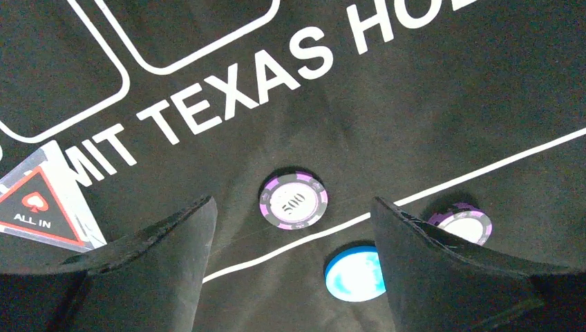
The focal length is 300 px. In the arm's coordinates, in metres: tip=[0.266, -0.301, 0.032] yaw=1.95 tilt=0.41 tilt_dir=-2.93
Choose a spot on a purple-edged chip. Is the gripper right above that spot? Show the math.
Purple-edged chip: pixel (294, 195)
Where the gripper would land: (288, 182)
Error right in the image ≈ 0.004 m
Error up in the image ≈ -0.009 m
Image right, in the arm's axes = (cos(yaw), sin(yaw)) = (cos(1.95), sin(1.95)) = (-0.370, 0.929)
Image up, in the arm's axes = (-sin(yaw), cos(yaw)) = (-0.929, -0.370)
Move = error right × image right + error up × image up = 0.004 × (-0.370, 0.929) + (-0.009) × (-0.929, -0.370) = (0.007, 0.007) m
New position = tip + move = (0.266, -0.301) + (0.007, 0.007) = (0.273, -0.294) m
Distance to move = √(0.007² + 0.007²) = 0.010 m
Lined up (within 0.02 m)? 0.010 < 0.02, so yes
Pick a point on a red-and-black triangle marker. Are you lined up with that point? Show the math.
Red-and-black triangle marker: pixel (33, 214)
Where the gripper would land: (288, 182)
Error right in the image ≈ -0.137 m
Error up in the image ≈ -0.012 m
Image right, in the arm's axes = (cos(yaw), sin(yaw)) = (cos(1.95), sin(1.95)) = (-0.370, 0.929)
Image up, in the arm's axes = (-sin(yaw), cos(yaw)) = (-0.929, -0.370)
Move = error right × image right + error up × image up = -0.137 × (-0.370, 0.929) + (-0.012) × (-0.929, -0.370) = (0.062, -0.123) m
New position = tip + move = (0.266, -0.301) + (0.062, -0.123) = (0.328, -0.424) m
Distance to move = √(0.062² + (-0.123)²) = 0.138 m
Lined up (within 0.02 m)? 0.138 ≥ 0.02, so no
